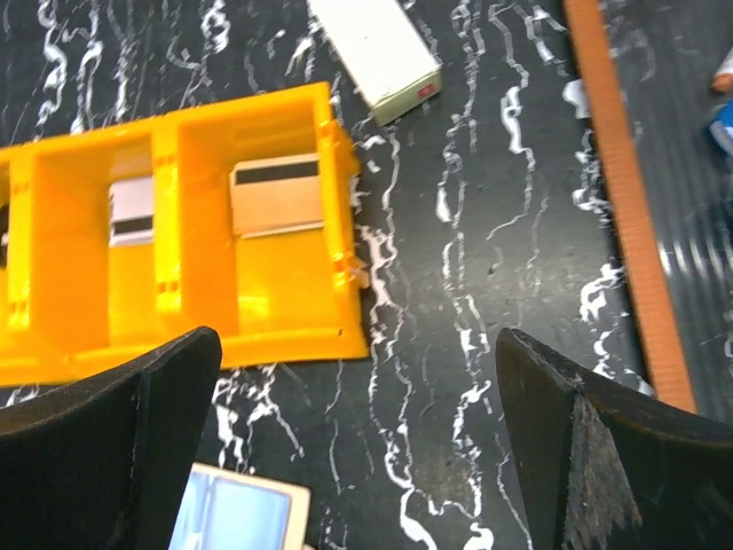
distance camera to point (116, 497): 9.2 centimetres.
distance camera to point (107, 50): 46.9 centimetres.
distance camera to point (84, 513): 8.2 centimetres.
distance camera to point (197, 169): 36.2 centimetres.
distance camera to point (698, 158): 33.4 centimetres.
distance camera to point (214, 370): 14.9 centimetres.
